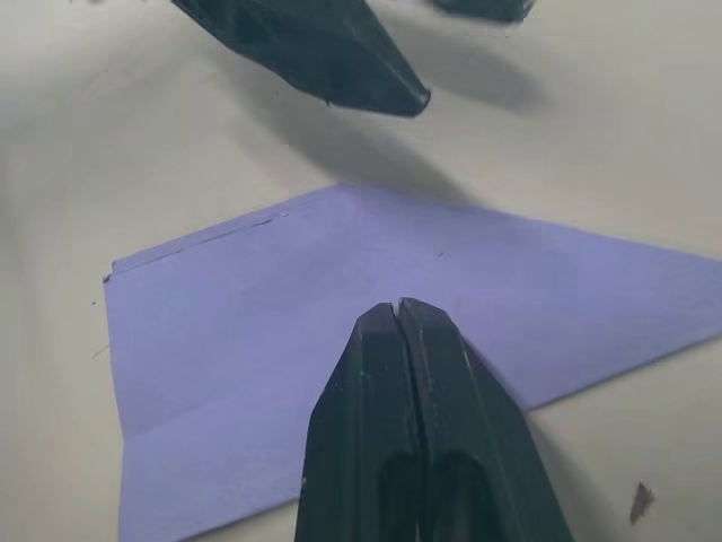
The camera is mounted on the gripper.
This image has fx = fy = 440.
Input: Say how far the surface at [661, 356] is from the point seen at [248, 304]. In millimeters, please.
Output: Roughly 91 mm in a straight line.
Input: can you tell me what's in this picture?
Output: a flat, folded-looking purple sheet lies on a pale surface, with dark gripper fingers reaching in from the top and bottom edges.
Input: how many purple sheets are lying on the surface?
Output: just one
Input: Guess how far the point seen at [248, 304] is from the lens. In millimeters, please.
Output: Its depth is about 110 mm.
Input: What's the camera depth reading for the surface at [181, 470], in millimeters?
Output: Somewhere near 92 mm.
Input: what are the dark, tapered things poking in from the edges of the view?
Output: they look like the fingers of the gripper.
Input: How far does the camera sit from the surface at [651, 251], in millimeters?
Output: It's roughly 99 mm from the lens.
